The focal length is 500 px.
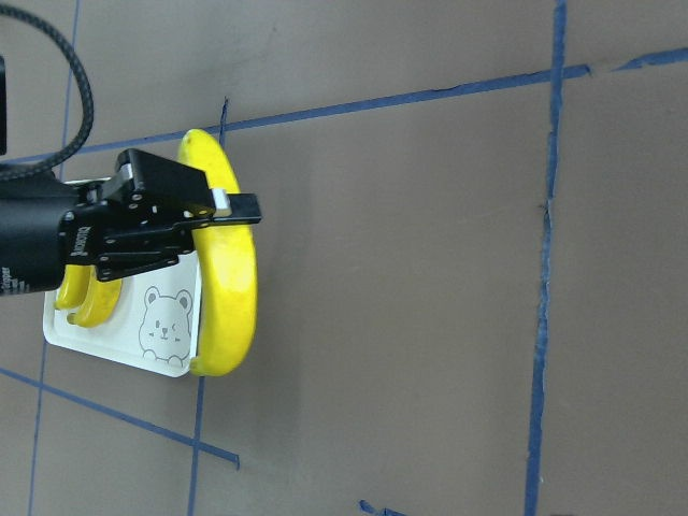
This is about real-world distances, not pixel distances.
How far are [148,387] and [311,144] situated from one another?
1.322 feet

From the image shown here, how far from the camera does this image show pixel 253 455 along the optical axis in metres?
0.57

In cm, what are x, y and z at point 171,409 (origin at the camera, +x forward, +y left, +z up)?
(65.2, 22.8, -20.1)

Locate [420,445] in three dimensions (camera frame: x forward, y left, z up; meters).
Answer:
(0.454, -0.069, -0.173)

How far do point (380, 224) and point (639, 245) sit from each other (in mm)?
224

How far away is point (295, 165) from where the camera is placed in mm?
562

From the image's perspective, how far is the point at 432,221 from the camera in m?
0.46

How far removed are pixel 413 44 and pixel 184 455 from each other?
0.55m

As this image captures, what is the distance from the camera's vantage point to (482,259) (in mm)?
434

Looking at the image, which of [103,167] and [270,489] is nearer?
[270,489]

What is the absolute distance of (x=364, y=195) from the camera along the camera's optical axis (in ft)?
1.67

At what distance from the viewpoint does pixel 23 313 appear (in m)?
0.90

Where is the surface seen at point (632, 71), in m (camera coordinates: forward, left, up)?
(0.379, -0.220, 0.141)

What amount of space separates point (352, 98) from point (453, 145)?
0.13 meters

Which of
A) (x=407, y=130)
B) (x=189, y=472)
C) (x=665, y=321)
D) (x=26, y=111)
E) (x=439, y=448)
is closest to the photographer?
(x=665, y=321)

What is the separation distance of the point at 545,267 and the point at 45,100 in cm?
92.4

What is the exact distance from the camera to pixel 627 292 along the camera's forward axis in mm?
371

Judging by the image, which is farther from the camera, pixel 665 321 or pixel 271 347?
pixel 271 347

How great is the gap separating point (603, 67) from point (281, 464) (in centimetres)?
49.0

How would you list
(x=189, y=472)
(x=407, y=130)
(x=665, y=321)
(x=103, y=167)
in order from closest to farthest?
(x=665, y=321)
(x=407, y=130)
(x=189, y=472)
(x=103, y=167)

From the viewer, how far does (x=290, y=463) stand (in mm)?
537

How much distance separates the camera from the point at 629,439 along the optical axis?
36.3 cm

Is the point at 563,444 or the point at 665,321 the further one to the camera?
the point at 563,444
